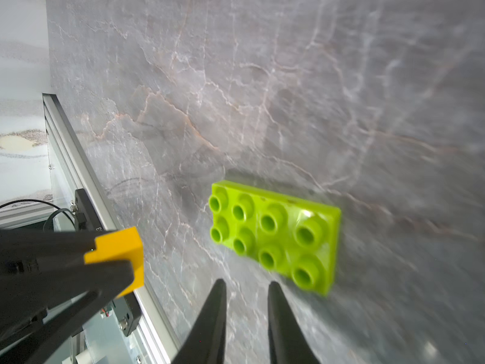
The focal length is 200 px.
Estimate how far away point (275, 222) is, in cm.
8.2
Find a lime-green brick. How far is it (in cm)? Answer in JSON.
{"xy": [276, 237], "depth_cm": 8.7}
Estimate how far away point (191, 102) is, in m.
0.120
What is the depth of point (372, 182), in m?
0.069
